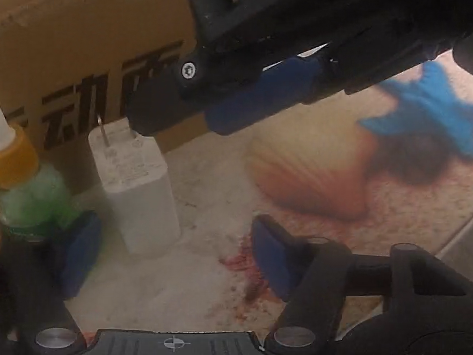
End to end, the white charger at (131,164) spans about 6 cm.
The cardboard box at (53,19) and the white charger at (131,164) sit about 7 cm from each other.
